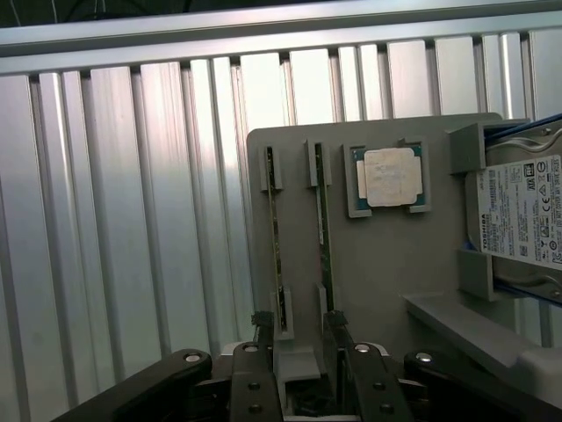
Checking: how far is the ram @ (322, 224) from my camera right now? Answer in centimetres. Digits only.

26

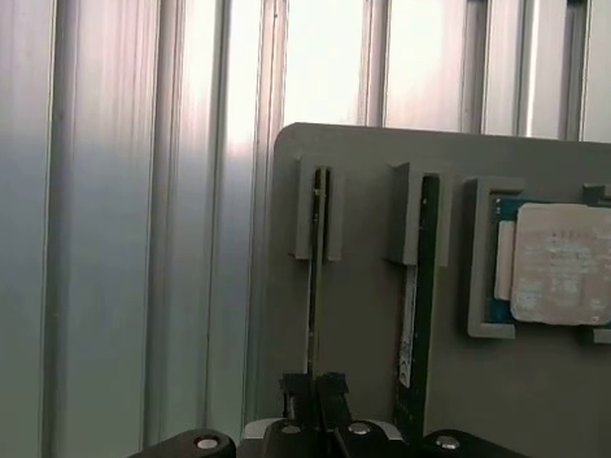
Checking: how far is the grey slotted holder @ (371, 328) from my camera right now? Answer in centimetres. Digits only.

19

